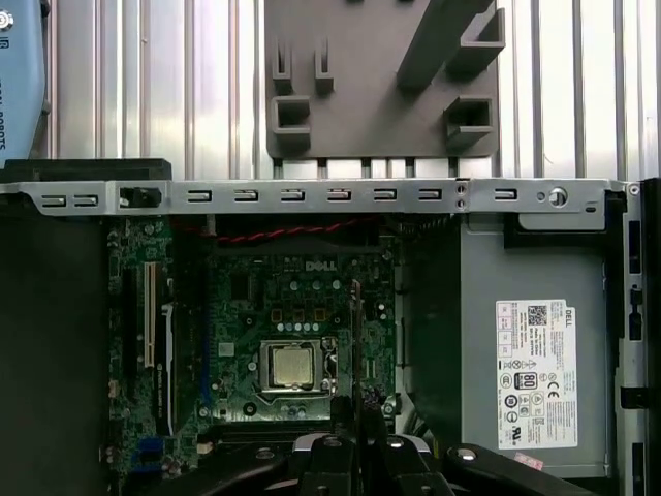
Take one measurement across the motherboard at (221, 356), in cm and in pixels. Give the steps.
Actual span ≈ 24.2 cm
Edges: (109, 355), (394, 358)
Apparent span = sqrt((394 - 109)^2 + (358 - 355)^2) = 285 px
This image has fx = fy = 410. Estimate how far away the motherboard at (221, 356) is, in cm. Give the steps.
Distance = focal length * actual span / apparent span = 410 * 24.2 / 285 = 34.8 cm
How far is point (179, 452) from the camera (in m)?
0.344
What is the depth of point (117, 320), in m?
0.344
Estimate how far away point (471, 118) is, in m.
0.348
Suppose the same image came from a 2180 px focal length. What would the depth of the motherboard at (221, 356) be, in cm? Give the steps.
Distance = focal length * actual span / apparent span = 2180 * 24.2 / 285 = 185.1 cm
